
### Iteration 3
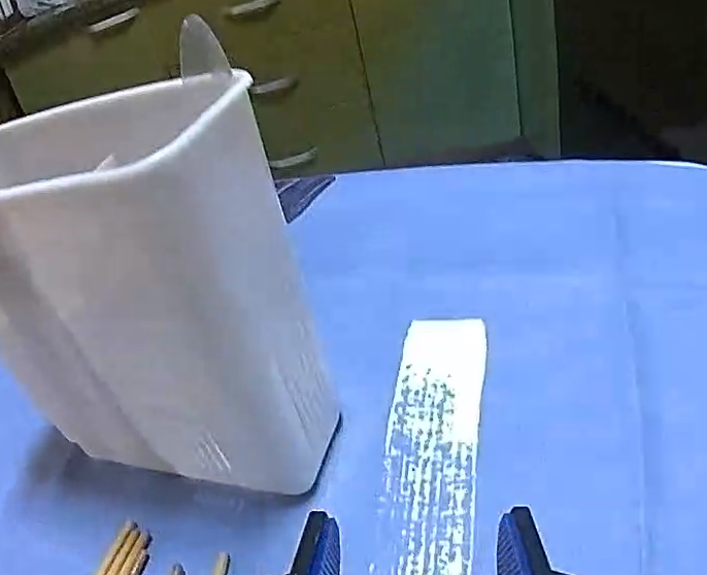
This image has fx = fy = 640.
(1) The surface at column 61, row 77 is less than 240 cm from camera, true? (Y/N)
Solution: Y
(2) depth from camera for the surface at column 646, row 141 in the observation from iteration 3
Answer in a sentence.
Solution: Relative to the camera, the surface at column 646, row 141 in the observation from iteration 3 sits at a depth of 104.5 cm.

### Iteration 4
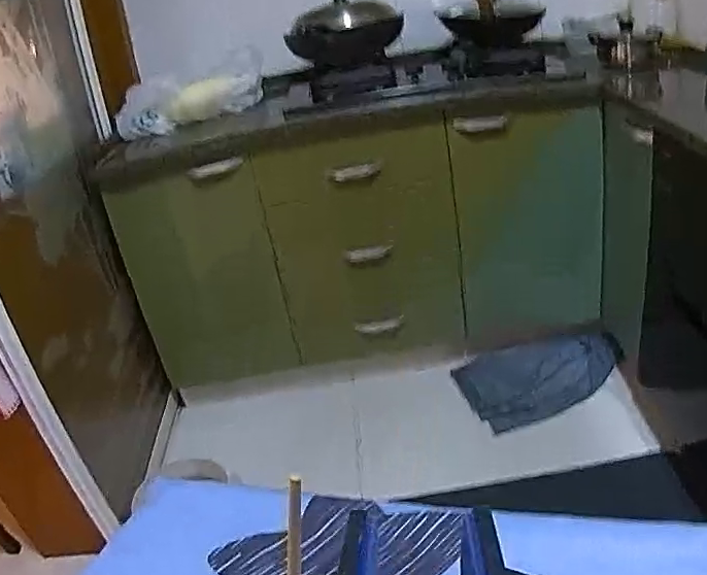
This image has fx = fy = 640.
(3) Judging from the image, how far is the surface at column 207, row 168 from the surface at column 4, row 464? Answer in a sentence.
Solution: The actual distance between the surface at column 207, row 168 and the surface at column 4, row 464 is close to 84.1 cm.
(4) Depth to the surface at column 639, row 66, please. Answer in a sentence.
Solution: The depth at the surface at column 639, row 66 is 156.3 cm.
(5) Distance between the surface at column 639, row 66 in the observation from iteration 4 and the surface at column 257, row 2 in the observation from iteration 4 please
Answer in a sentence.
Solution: The surface at column 257, row 2 in the observation from iteration 4 lies at a distance from the surface at column 639, row 66 in the observation from iteration 4 of about 113.7 cm.
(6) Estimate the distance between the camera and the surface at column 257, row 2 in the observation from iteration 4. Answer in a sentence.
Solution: The distance between the lens and the surface at column 257, row 2 in the observation from iteration 4 is 182.6 cm.
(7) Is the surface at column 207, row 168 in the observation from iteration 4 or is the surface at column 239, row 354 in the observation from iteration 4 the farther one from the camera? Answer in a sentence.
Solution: Between the surface at column 207, row 168 in the observation from iteration 4 and the surface at column 239, row 354 in the observation from iteration 4, the one lying at greater depth is the surface at column 239, row 354 in the observation from iteration 4.
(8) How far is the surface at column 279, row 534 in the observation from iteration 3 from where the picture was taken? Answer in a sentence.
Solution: The distance from the camera to the surface at column 279, row 534 in the observation from iteration 3 is 24.1 cm.
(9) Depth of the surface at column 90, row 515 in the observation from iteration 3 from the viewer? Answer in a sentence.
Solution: Looking through the camera, the surface at column 90, row 515 in the observation from iteration 3 is about 26.9 cm away.
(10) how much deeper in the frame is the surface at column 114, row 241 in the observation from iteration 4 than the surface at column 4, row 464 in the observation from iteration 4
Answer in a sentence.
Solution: Relative to the surface at column 4, row 464 in the observation from iteration 4, the surface at column 114, row 241 in the observation from iteration 4 is further back by 40.7 cm.
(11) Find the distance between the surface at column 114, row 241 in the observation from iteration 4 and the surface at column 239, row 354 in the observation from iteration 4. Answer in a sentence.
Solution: In the real scene, the surface at column 114, row 241 in the observation from iteration 4 and the surface at column 239, row 354 in the observation from iteration 4 are separated by 48.3 cm, point to point.
